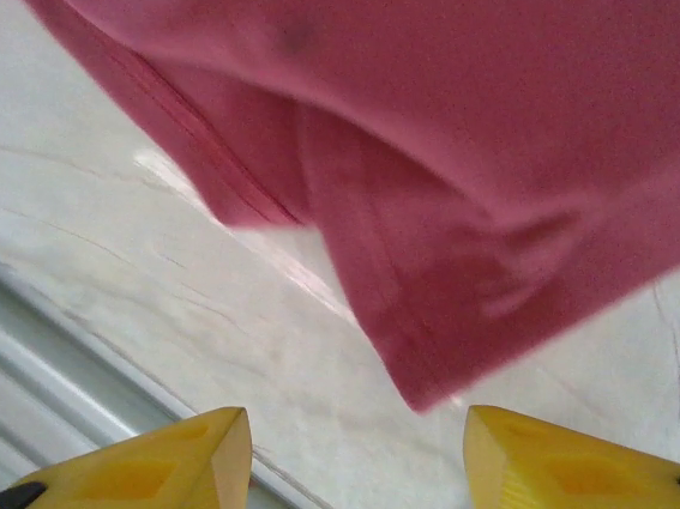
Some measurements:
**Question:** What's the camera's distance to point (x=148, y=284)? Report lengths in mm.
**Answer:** Close to 167 millimetres.

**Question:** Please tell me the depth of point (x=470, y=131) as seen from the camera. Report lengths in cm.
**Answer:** Its depth is about 12.8 centimetres.

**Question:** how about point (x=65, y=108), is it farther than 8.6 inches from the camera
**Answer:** no

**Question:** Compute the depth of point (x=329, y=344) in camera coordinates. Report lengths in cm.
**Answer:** 15.7 centimetres or so.

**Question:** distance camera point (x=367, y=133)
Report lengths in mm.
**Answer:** Maybe 137 millimetres.

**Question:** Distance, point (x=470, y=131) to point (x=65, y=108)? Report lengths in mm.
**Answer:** Roughly 132 millimetres.

